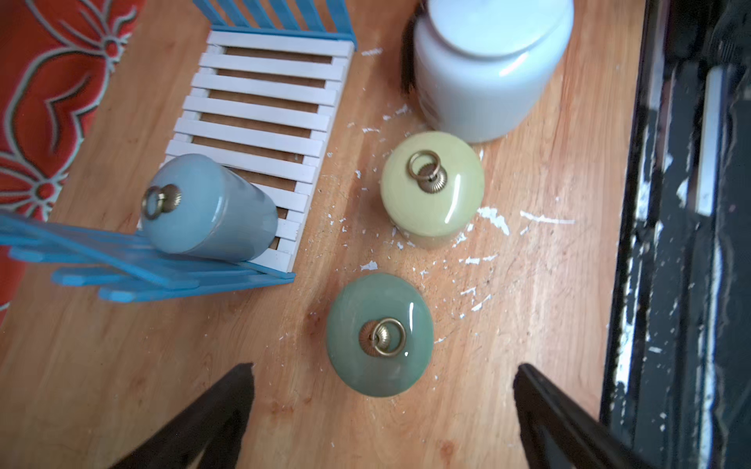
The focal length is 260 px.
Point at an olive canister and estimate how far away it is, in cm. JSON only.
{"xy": [434, 176], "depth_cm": 19.1}
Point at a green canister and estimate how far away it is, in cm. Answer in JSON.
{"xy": [379, 323], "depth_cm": 18.0}
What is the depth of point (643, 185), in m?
0.258
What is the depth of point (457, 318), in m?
0.261
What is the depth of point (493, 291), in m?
0.259
